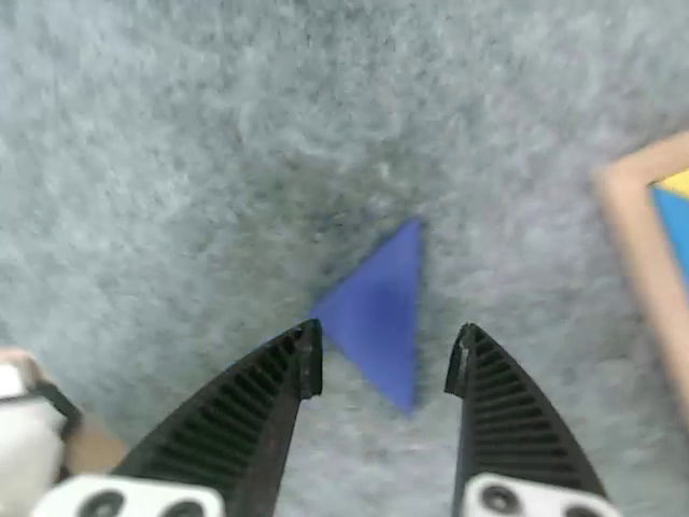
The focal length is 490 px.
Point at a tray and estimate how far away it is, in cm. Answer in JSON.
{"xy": [635, 231], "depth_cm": 16.4}
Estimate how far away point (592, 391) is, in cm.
16.9
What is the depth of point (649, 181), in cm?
16.1
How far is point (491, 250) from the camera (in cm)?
17.0
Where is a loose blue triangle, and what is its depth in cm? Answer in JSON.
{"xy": [379, 307], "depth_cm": 17.0}
